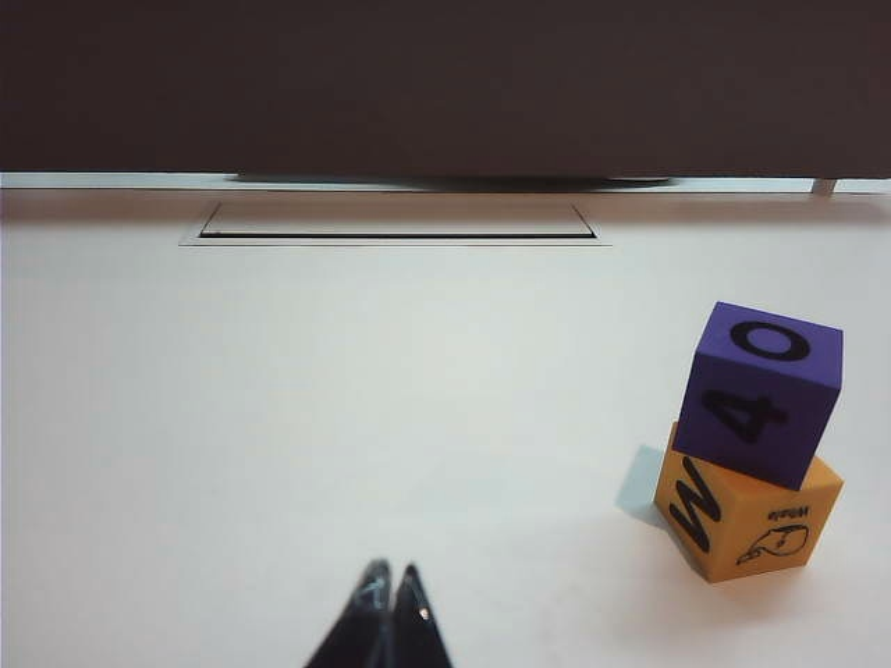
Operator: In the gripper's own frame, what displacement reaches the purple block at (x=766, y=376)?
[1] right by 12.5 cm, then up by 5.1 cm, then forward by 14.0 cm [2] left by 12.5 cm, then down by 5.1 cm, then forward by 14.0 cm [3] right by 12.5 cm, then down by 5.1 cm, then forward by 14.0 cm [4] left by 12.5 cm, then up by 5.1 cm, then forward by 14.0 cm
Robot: [3] right by 12.5 cm, then down by 5.1 cm, then forward by 14.0 cm
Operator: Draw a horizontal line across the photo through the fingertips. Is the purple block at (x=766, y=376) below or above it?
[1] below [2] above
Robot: [2] above
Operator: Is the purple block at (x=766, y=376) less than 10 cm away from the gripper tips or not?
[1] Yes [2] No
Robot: [2] No
